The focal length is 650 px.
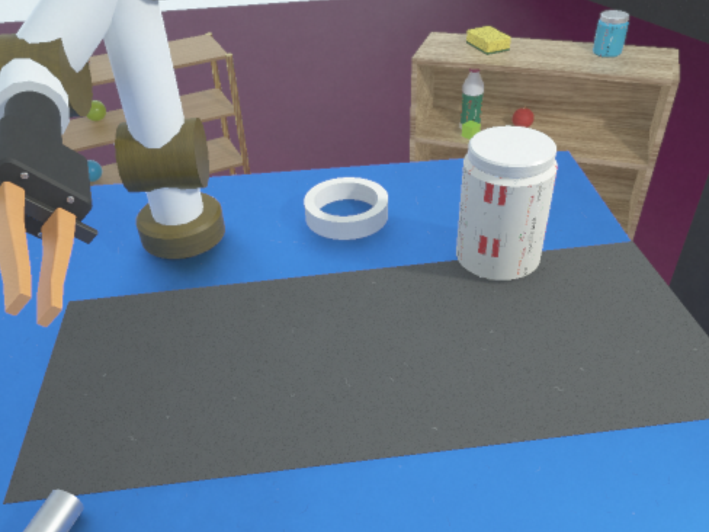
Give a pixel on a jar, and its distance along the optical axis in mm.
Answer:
(504, 201), 620 mm

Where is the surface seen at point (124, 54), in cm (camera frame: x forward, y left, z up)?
(61.2, 21.5, 19.6)

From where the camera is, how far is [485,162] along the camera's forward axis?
611 millimetres

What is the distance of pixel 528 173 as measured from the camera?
606 mm

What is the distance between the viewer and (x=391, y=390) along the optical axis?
0.569 meters

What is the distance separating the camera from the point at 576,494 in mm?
483

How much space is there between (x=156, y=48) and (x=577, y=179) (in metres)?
0.527

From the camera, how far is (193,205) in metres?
0.728

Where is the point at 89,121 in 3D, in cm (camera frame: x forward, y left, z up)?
(200.7, 81.5, 44.3)

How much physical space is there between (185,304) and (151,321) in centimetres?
3.9

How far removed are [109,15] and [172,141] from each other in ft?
0.431

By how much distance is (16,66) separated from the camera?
21.73 inches

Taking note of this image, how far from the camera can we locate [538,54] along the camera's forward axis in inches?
70.60

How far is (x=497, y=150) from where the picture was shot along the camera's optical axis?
62.3cm

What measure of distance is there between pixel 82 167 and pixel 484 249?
1.248 feet
